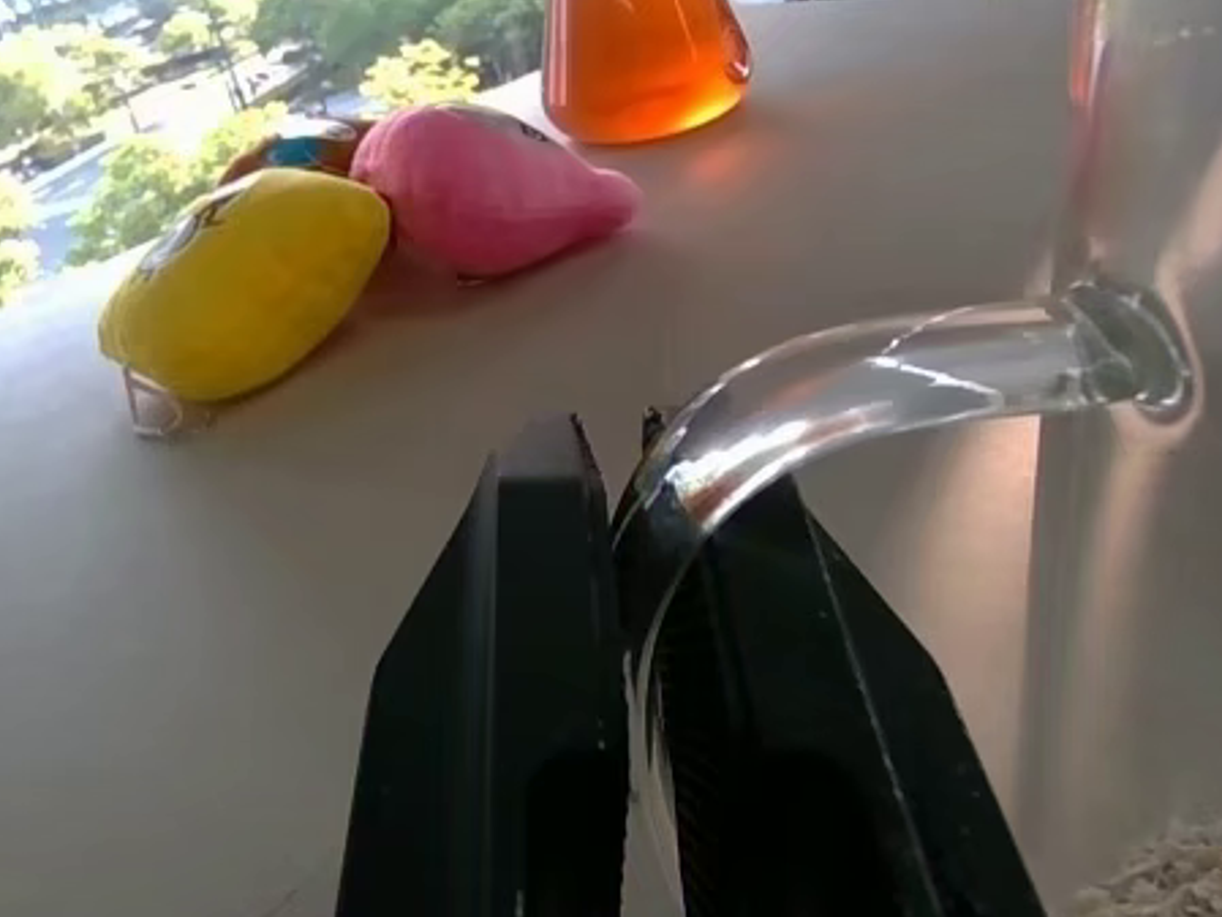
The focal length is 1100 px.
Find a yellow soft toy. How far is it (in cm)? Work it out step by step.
Location: (268, 259)
Edges: (151, 379), (347, 183)
Span in pixels = sqrt((347 - 151)**2 + (379 - 183)**2) = 277 px
Actual span ~ 8.5 cm
Distance from the camera = focal length * actual span / span in pixels = 1100 * 8.5 / 277 = 33.8 cm
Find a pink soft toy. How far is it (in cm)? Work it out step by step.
Location: (485, 191)
Edges: (369, 133), (576, 243)
Span in pixels = sqrt((576 - 369)**2 + (243 - 133)**2) = 234 px
Actual span ~ 7.9 cm
Distance from the camera = focal length * actual span / span in pixels = 1100 * 7.9 / 234 = 37.1 cm
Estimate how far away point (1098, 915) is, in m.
0.126
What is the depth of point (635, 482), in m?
0.086
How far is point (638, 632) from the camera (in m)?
0.077
